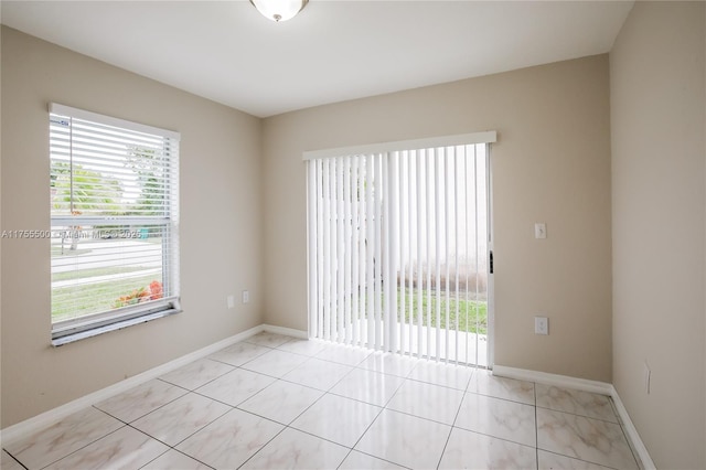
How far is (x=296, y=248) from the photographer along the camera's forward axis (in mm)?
3627

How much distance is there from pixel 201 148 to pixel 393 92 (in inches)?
73.2

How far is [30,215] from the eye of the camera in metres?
2.05

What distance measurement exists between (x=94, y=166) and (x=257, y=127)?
5.75ft

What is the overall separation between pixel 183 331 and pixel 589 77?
381 centimetres

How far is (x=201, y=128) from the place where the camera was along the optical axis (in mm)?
3131

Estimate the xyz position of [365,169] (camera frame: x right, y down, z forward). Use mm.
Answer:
(121, -627, 3182)

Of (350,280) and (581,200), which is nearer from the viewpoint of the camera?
(581,200)

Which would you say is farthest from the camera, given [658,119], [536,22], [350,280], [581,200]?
[350,280]

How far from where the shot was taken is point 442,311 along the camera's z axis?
2.88m

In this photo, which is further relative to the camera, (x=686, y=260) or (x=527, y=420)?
(x=527, y=420)

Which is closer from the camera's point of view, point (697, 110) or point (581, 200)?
point (697, 110)

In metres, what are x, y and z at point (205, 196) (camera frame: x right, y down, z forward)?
(-1.40, -0.36, 3.16)

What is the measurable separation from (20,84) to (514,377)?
3914 millimetres

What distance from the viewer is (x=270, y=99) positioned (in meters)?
3.24

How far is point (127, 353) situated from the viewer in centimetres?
255

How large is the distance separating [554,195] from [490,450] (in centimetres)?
178

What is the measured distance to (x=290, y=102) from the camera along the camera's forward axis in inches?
130

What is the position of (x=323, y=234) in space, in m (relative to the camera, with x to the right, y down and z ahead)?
(-0.30, -0.01, 3.47)

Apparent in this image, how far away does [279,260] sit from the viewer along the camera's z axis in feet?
12.3

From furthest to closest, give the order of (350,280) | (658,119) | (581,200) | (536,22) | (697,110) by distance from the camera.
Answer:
(350,280), (581,200), (536,22), (658,119), (697,110)

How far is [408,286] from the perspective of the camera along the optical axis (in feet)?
9.93

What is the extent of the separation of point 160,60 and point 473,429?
3260mm
